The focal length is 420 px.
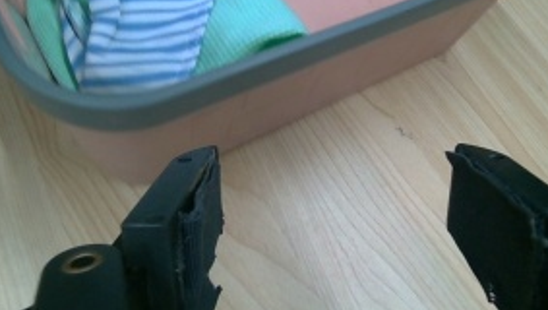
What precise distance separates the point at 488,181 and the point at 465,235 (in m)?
0.02

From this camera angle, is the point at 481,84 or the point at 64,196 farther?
the point at 481,84

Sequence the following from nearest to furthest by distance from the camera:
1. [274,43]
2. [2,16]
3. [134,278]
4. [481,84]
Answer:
[134,278] → [2,16] → [274,43] → [481,84]

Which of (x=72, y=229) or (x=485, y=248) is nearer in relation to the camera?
(x=485, y=248)

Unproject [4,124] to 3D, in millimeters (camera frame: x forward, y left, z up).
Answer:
(210, 130, 15)

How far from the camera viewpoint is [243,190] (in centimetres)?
21.5

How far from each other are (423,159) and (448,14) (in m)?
0.08

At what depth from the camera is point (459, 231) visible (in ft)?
0.30

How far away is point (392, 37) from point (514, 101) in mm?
132

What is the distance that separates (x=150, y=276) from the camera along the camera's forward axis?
0.229 feet

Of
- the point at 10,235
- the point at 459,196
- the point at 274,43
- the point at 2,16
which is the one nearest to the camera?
the point at 459,196

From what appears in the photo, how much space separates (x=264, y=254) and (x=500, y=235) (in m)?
0.14

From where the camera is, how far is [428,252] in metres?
0.22

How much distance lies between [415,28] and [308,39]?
0.08 m

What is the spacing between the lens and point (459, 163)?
90mm

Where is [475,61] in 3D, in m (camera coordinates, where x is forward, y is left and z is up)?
(0.280, -0.139, 0.065)

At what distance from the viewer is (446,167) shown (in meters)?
0.24

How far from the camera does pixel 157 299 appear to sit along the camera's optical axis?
0.232 ft

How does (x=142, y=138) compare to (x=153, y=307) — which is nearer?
(x=153, y=307)

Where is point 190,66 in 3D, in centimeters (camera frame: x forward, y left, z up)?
(21.6, 4.2, 4.5)

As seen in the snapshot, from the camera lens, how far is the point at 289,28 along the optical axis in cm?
21.5

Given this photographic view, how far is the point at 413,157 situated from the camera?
240 mm

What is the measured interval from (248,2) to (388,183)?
124 mm
